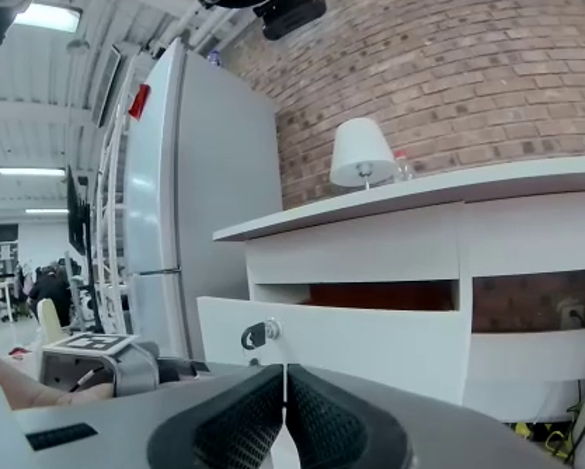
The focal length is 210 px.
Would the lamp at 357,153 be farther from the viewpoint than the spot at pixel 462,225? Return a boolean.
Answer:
True
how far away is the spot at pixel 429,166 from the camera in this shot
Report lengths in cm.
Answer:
It's roughly 65.5 centimeters from the lens.
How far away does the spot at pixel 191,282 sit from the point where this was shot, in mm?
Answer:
I'd estimate 550 millimeters.
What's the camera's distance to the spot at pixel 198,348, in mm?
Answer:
525 millimeters, roughly.
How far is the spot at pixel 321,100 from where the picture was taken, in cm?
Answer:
The spot at pixel 321,100 sits about 92.0 centimeters away.
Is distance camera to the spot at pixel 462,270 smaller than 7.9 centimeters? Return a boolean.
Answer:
False
